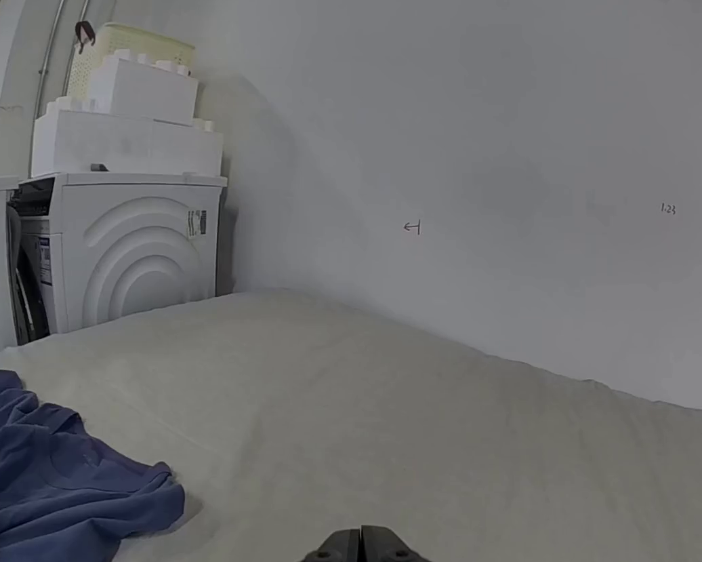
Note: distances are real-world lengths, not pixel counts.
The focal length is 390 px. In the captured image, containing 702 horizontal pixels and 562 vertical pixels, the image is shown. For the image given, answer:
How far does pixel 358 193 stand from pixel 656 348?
2.935ft

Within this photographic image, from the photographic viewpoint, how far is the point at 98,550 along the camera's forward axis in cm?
21.0

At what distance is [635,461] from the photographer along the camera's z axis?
1.411ft

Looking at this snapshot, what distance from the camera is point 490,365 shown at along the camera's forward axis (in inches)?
30.53

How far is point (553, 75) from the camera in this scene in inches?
32.01

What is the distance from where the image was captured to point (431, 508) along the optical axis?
12.76 inches

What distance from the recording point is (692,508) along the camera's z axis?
0.310 m

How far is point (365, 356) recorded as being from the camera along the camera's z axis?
71.7cm

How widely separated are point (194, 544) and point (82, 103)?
97.1 cm

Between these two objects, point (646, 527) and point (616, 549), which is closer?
point (616, 549)

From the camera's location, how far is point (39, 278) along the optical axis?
2.346ft

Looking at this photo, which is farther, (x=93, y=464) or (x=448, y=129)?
(x=448, y=129)

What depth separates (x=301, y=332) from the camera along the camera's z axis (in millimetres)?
803

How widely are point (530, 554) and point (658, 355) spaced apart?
0.774m

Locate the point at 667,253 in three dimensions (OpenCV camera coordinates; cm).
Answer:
(75.4, -11.1, 73.0)

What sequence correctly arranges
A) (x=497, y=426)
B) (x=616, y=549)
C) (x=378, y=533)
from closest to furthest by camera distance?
(x=378, y=533) → (x=616, y=549) → (x=497, y=426)

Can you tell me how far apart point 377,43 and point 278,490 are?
1.135 m

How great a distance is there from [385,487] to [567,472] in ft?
0.825

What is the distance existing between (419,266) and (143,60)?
0.951 metres

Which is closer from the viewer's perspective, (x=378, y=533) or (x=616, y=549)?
(x=378, y=533)

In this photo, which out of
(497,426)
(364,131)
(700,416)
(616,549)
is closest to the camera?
(616,549)

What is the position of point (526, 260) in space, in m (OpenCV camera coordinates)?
(0.429, -0.064, 0.895)

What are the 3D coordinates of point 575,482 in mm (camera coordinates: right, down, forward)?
(284, 239, 379)
